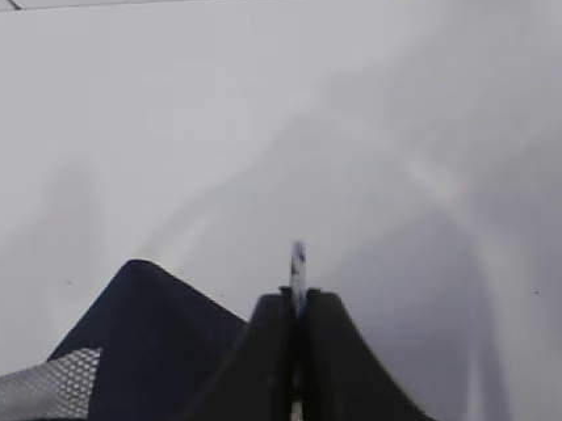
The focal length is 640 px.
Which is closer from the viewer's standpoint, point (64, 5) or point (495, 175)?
point (495, 175)

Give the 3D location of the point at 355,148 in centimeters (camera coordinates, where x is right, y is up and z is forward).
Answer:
(4.6, 3.9, 40.0)

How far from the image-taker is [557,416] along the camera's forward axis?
302 millimetres

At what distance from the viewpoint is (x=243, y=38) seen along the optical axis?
471 millimetres

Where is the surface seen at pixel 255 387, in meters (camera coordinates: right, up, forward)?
(-0.003, -0.023, 0.085)

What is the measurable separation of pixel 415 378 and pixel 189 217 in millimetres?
178

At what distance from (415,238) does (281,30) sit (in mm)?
190

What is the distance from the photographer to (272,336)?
0.098 metres

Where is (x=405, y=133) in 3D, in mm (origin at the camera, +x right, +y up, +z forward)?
(76, 48, 393)

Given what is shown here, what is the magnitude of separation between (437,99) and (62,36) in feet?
1.066

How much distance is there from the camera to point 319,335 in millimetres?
98

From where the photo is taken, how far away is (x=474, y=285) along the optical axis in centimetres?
34.1

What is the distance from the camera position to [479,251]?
0.347 metres

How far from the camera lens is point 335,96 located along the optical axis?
1.382 feet

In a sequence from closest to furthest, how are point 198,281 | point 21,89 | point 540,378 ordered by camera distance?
point 540,378 → point 198,281 → point 21,89

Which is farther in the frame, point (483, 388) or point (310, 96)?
point (310, 96)

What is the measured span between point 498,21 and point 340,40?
0.103 m

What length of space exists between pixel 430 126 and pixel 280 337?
31.2cm

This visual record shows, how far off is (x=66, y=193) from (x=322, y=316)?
0.399 meters

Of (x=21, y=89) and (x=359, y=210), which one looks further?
(x=21, y=89)

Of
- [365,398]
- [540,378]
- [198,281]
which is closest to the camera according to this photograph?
[365,398]

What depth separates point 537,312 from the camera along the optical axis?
324mm

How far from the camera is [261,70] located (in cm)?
45.3
